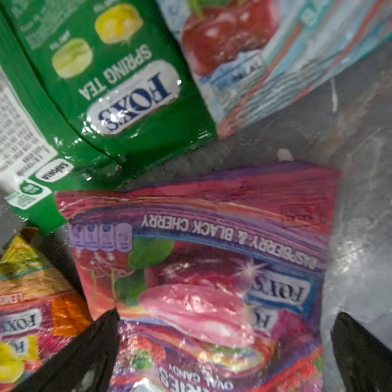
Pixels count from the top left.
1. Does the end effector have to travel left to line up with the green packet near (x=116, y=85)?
Yes
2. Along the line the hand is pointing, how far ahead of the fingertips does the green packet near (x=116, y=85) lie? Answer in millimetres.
41 millimetres more.
